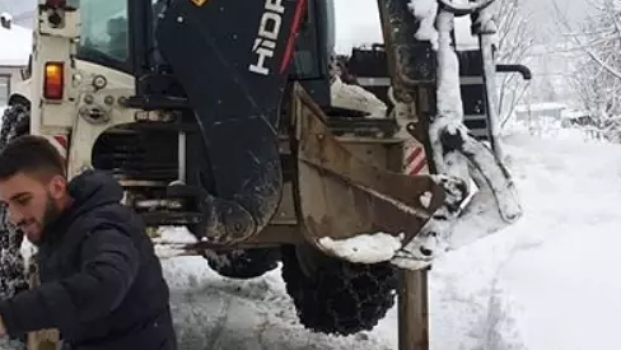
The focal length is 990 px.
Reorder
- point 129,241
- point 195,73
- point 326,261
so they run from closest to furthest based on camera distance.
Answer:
point 129,241, point 195,73, point 326,261

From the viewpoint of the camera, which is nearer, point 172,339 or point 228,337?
point 172,339

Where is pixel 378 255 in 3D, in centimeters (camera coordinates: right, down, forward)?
(33, 39, 493)

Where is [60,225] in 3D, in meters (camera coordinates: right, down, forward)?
(-0.75, 0.15, 2.92)

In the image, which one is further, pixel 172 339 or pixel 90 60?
pixel 90 60

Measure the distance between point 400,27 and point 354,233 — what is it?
1052 millimetres

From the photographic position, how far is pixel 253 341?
6.61 meters

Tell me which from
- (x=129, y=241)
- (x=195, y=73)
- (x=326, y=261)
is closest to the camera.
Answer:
(x=129, y=241)

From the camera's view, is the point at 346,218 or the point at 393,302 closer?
the point at 346,218

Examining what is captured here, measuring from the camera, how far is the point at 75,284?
265 centimetres

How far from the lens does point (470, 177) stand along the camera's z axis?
4.91 metres

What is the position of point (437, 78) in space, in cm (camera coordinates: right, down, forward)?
(63, -49, 498)

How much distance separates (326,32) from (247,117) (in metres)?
1.33

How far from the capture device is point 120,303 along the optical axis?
280 cm

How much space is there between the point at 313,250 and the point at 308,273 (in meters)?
0.48

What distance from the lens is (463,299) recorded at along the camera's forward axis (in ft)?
25.8

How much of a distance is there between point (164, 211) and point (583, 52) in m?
21.2

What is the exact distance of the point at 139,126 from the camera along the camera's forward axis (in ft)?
17.0

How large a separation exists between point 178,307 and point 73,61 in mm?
2811

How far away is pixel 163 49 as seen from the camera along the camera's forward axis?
4804 millimetres

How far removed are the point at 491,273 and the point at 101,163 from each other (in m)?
4.44

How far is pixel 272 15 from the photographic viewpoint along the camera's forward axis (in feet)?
15.8

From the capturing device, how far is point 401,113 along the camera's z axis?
509 centimetres
